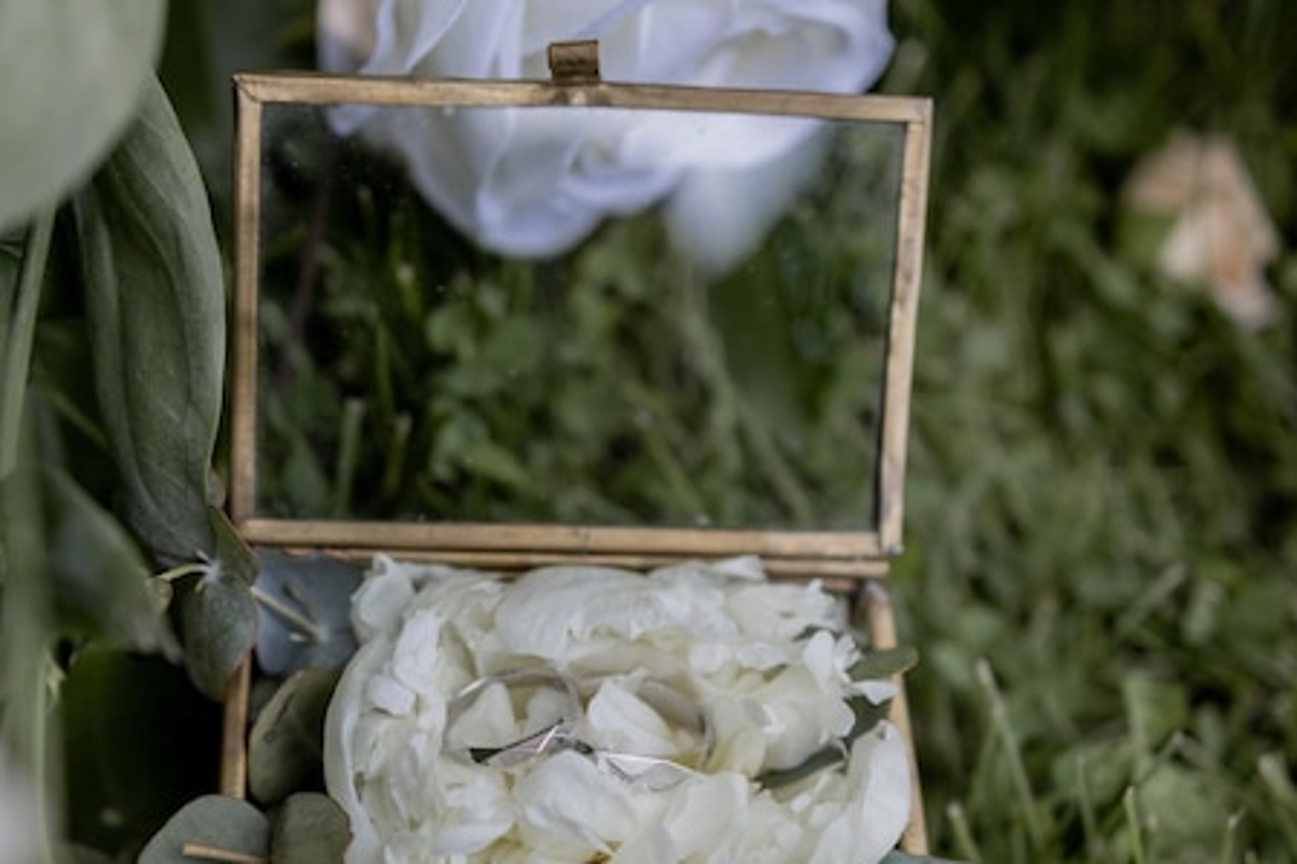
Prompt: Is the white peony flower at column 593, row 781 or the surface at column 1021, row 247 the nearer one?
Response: The white peony flower at column 593, row 781.

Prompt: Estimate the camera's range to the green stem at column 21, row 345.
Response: Roughly 40.6 cm.

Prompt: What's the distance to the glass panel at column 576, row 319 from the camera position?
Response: Roughly 56.6 cm.

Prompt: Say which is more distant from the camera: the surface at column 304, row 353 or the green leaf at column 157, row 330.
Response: The surface at column 304, row 353.

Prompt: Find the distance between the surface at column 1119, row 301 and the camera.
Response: Roughly 63.7 cm.

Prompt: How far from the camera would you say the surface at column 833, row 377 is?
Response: Roughly 56.0 cm.

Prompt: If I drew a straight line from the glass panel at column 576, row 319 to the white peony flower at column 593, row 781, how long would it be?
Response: Roughly 16.0 cm.

